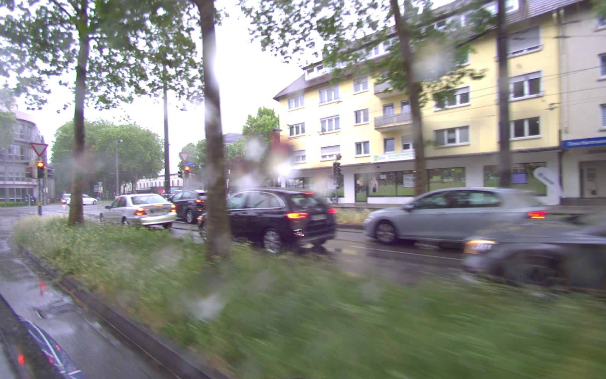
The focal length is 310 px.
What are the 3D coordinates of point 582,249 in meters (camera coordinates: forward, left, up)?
(3.19, -2.88, -0.60)

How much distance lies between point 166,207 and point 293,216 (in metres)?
6.91

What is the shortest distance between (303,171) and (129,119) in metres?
17.3

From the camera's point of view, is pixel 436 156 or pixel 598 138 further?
pixel 436 156

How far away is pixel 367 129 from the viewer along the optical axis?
27.2 metres

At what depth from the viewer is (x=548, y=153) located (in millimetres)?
19082

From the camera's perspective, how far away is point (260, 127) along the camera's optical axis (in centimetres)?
4225

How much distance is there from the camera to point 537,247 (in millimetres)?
3504

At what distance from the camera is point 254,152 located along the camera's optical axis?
4215 centimetres

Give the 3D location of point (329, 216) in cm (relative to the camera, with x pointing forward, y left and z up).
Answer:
(725, -73, -63)

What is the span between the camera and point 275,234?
7.03m

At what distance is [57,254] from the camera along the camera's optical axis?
6.39 meters

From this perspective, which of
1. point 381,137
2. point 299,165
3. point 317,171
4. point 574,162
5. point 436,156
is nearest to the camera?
point 574,162

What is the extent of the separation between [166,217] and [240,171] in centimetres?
6630

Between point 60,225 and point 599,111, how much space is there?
2601 centimetres

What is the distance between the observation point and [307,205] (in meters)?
7.49

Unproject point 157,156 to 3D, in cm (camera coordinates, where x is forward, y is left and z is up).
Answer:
(7745, 3474, 769)

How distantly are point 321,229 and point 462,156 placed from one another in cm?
1891

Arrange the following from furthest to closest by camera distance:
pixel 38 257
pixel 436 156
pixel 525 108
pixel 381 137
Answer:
1. pixel 381 137
2. pixel 436 156
3. pixel 525 108
4. pixel 38 257

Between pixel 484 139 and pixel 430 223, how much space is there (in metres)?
17.4

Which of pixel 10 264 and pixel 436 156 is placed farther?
pixel 436 156

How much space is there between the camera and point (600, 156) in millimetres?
17667

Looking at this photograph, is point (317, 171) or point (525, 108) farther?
point (317, 171)
